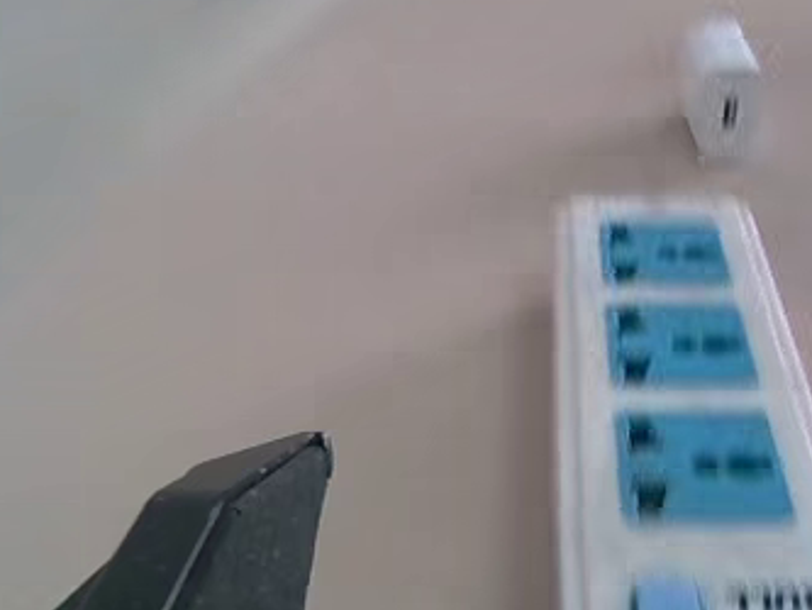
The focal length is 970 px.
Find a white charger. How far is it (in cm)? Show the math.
Pixel: (720, 67)
Edges: (683, 90), (759, 90)
Span in the image = 759 - 683 = 76 px
True span ≈ 2.8 cm
Depth = focal length × true span / span in the image = 970 × 2.8 / 76 = 35.7 cm
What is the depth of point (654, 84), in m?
0.419
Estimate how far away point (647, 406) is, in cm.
20.3
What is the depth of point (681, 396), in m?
0.206
